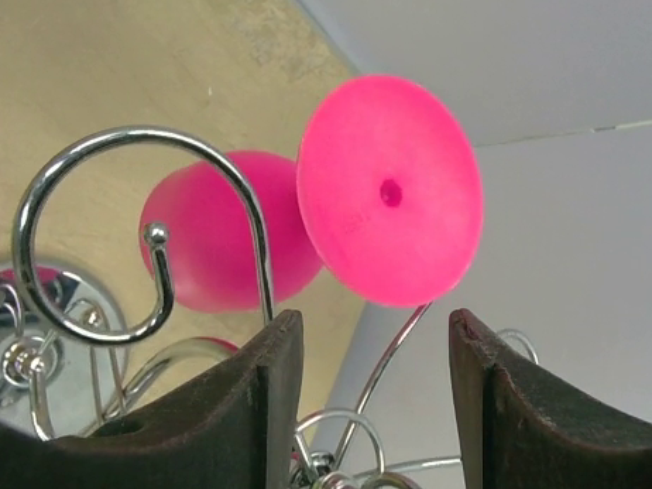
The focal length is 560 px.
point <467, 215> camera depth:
197 mm.
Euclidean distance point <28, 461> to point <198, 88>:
503 mm.
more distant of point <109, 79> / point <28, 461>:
Point <109, 79>.
